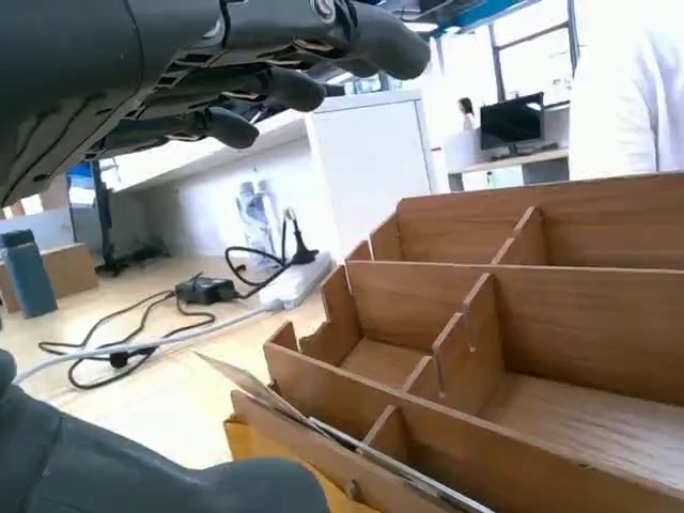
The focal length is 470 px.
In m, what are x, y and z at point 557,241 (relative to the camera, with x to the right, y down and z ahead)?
(0.119, -0.009, 0.268)

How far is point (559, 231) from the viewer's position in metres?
0.266

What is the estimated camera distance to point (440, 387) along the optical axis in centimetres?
20.3

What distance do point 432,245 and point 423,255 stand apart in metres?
0.011

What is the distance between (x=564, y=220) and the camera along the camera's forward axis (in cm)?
26.2

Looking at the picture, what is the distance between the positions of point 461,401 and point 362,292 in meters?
0.103

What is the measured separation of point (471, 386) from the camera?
0.731 ft

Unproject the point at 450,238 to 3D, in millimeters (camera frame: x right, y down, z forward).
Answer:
(70, -11, 310)

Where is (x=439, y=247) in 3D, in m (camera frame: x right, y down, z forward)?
(0.064, -0.006, 0.316)

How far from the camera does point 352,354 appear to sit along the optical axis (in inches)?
11.98

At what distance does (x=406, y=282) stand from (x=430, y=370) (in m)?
0.084

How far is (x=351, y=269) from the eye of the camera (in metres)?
0.301

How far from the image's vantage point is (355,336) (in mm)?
309

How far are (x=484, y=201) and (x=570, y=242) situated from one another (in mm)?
52

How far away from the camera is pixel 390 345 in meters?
0.300

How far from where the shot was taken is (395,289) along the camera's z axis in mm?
281
